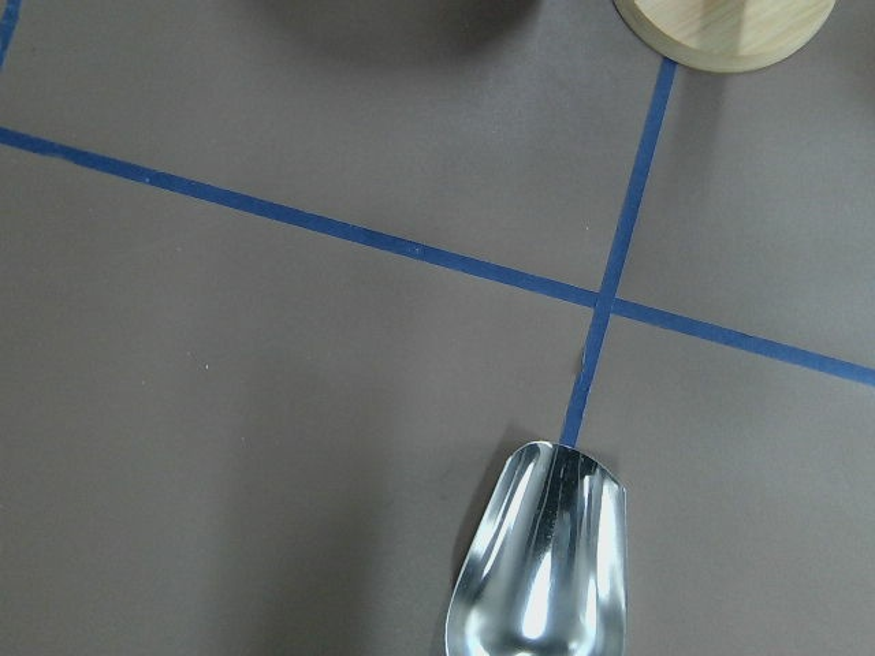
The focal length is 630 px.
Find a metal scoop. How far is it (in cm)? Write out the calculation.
Location: (539, 591)
Edge pixels: (470, 548), (625, 548)
Apparent size = 625 - 470 = 155 px
Physical size: about 8.9 cm
Distance = focal length * physical size / apparent size = 630 * 8.9 / 155 = 36.2 cm
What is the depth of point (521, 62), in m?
0.393
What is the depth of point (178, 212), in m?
0.383
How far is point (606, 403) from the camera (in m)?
0.381
